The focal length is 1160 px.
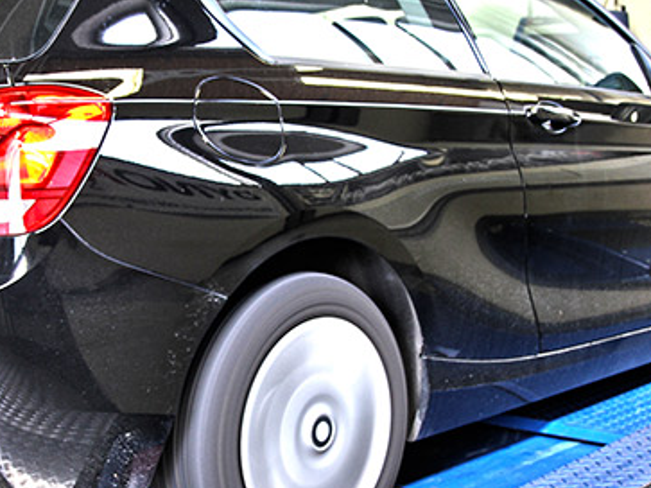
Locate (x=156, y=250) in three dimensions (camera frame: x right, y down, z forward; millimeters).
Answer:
(-283, 10, 1924)

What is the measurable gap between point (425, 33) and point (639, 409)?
3.84ft

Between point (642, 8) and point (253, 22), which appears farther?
point (642, 8)

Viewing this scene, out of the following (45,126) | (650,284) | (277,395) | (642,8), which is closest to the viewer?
(45,126)

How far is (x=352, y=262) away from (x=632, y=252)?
107cm

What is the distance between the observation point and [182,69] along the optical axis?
203 centimetres

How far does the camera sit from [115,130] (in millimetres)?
1887

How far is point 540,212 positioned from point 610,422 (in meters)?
0.61

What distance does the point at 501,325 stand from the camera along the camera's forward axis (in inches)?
105

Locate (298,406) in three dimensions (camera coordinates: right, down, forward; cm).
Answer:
(-5, 31, 220)

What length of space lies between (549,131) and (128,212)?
4.28ft

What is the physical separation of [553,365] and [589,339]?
0.59ft

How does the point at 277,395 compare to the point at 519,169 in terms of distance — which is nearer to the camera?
the point at 277,395

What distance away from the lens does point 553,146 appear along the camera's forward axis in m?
2.86

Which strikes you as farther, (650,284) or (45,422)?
(650,284)

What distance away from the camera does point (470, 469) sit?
2.87 metres

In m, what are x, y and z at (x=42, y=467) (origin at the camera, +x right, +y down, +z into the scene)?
(-0.47, 0.37, 1.90)

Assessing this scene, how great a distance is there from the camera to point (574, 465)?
2.40 metres

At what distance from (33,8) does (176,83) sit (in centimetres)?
28

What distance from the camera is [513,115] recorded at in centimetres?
274

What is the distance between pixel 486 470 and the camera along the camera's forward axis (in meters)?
2.84

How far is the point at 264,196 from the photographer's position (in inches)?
82.1

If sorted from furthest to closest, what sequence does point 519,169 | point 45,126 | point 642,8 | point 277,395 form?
point 642,8 → point 519,169 → point 277,395 → point 45,126
